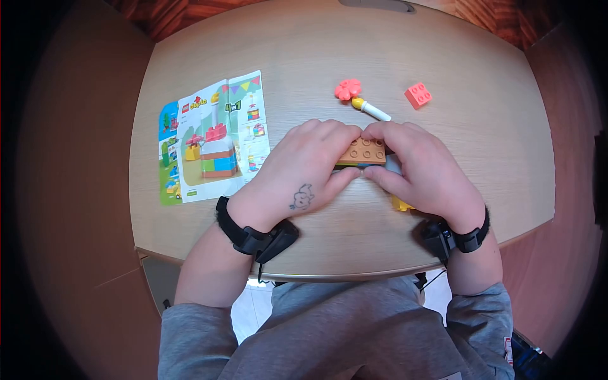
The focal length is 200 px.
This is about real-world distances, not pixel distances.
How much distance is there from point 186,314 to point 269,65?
1.342 feet

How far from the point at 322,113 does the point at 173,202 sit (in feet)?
1.00

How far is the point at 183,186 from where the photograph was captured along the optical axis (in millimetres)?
288

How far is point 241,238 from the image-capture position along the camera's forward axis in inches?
7.76

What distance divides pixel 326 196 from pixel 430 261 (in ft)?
0.70

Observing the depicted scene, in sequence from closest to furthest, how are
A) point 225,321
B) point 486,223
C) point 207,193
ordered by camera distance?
point 486,223 → point 225,321 → point 207,193

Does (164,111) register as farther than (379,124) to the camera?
Yes

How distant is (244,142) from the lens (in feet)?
0.91

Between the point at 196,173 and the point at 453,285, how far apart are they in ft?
1.56

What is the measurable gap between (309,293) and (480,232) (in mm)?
303

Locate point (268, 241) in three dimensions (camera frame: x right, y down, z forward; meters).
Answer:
(-0.054, 0.074, 0.233)

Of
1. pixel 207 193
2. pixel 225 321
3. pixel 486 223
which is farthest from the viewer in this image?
pixel 207 193

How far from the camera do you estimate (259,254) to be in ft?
0.79

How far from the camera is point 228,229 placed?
0.20 m

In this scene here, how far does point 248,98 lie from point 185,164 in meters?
0.16

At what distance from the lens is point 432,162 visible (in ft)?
0.56

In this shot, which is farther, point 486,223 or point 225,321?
point 225,321

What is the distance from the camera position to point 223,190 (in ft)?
0.93

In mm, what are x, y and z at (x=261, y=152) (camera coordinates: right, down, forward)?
(-75, -43, 279)

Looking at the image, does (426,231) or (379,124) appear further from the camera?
(426,231)

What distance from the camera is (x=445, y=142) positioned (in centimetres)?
25.7

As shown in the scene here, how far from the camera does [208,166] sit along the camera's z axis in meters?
0.28

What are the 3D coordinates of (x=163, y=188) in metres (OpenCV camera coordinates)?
(-0.283, 0.012, 0.290)
